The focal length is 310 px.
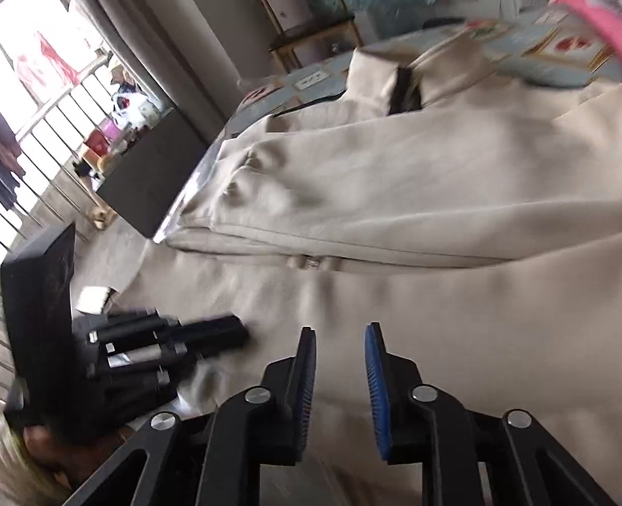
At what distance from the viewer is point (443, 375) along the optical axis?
0.14 meters

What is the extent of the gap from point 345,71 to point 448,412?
1.746ft

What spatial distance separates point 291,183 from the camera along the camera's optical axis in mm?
293

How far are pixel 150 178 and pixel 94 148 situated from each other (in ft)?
1.26

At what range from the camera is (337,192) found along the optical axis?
0.857 ft

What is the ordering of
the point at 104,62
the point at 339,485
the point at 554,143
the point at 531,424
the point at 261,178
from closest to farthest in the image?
the point at 531,424, the point at 339,485, the point at 554,143, the point at 261,178, the point at 104,62

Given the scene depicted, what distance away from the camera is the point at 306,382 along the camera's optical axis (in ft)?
0.30

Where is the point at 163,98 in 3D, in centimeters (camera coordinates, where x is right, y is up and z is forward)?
(-78.4, 80.2, 136.4)

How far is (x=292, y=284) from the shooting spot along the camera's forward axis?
0.22m

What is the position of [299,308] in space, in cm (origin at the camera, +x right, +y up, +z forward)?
(-0.8, -3.7, 20.4)

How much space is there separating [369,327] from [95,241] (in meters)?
2.61

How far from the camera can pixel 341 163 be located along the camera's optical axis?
0.938 ft

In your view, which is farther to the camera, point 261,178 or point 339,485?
point 261,178

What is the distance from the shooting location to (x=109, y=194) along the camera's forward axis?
4.154ft

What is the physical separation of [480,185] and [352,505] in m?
0.22

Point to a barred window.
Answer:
[33, 145]

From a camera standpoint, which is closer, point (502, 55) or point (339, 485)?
point (339, 485)

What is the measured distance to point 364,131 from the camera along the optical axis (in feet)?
0.94
